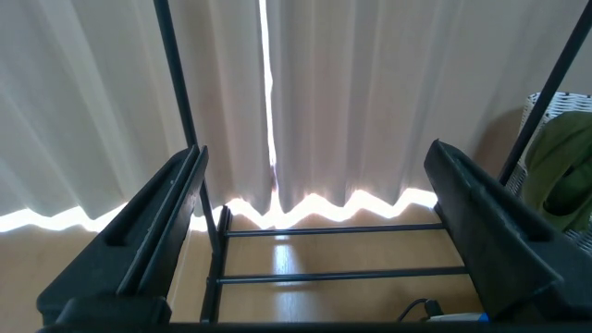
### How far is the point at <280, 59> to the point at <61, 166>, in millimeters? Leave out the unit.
708

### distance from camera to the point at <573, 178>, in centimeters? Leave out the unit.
52.3

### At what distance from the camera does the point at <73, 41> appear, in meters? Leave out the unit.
0.666

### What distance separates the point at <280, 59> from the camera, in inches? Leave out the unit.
27.7

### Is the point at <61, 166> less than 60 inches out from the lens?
Yes.

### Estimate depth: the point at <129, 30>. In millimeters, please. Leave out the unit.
676

